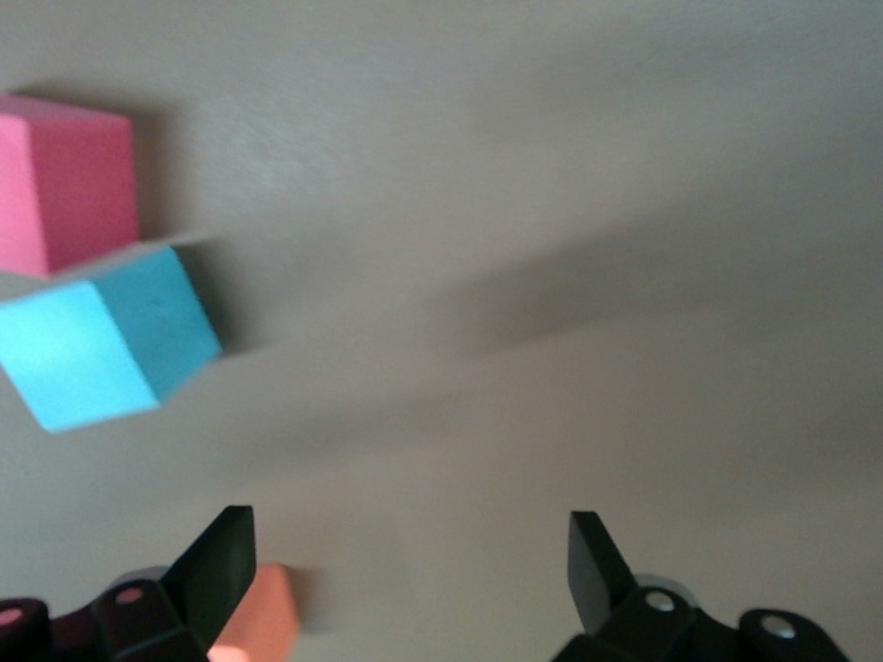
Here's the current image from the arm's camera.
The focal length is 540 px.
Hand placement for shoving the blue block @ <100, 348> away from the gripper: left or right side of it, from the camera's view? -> right
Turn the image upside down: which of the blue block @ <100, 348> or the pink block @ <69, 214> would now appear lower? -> the pink block
